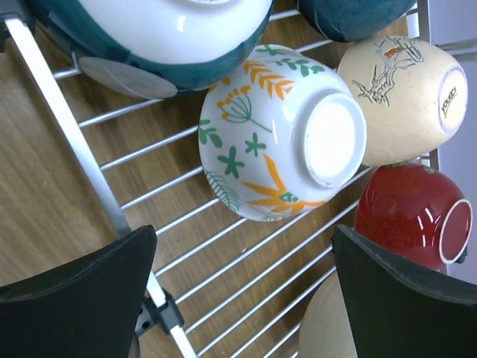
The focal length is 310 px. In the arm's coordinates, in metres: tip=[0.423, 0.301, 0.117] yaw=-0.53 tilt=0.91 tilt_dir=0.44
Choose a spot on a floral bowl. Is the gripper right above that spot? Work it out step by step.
Floral bowl: pixel (283, 128)
Going straight down, the gripper lands at: (167, 201)
Error right in the image: about 0.031 m
Error up in the image: about 0.050 m
Image right, in the arm's axes = (cos(yaw), sin(yaw)) = (cos(-0.53), sin(-0.53)) = (0.863, -0.506)
Image up, in the arm's axes = (-sin(yaw), cos(yaw)) = (0.506, 0.863)
Move = error right * image right + error up * image up = 0.031 * (0.863, -0.506) + 0.050 * (0.506, 0.863) = (0.052, 0.027) m
Target = tip + move = (0.423, 0.301) + (0.052, 0.027) = (0.475, 0.328) m
Length of the move = sqrt(0.052^2 + 0.027^2) = 0.059 m
Lined up (within 0.02 m)? 0.059 >= 0.02, so no
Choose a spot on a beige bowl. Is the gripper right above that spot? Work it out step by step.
Beige bowl: pixel (407, 84)
Going straight down, the gripper lands at: (167, 201)
Error right in the image: about 0.141 m
Error up in the image: about 0.082 m
Image right, in the arm's axes = (cos(yaw), sin(yaw)) = (cos(-0.53), sin(-0.53)) = (0.863, -0.506)
Image up, in the arm's axes = (-sin(yaw), cos(yaw)) = (0.506, 0.863)
Move = error right * image right + error up * image up = 0.141 * (0.863, -0.506) + 0.082 * (0.506, 0.863) = (0.163, -0.001) m
Target = tip + move = (0.423, 0.301) + (0.163, -0.001) = (0.586, 0.300) m
Length of the move = sqrt(0.163^2 + (-0.001)^2) = 0.163 m
Lined up (within 0.02 m)? 0.163 >= 0.02, so no
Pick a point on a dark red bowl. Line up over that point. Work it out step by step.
Dark red bowl: pixel (413, 212)
Going straight down, the gripper lands at: (167, 201)
Error right in the image: about 0.179 m
Error up in the image: about -0.018 m
Image right, in the arm's axes = (cos(yaw), sin(yaw)) = (cos(-0.53), sin(-0.53)) = (0.863, -0.506)
Image up, in the arm's axes = (-sin(yaw), cos(yaw)) = (0.506, 0.863)
Move = error right * image right + error up * image up = 0.179 * (0.863, -0.506) + (-0.018) * (0.506, 0.863) = (0.145, -0.106) m
Target = tip + move = (0.423, 0.301) + (0.145, -0.106) = (0.568, 0.195) m
Length of the move = sqrt(0.145^2 + (-0.106)^2) = 0.180 m
Already lined up (within 0.02 m)? 0.180 >= 0.02, so no
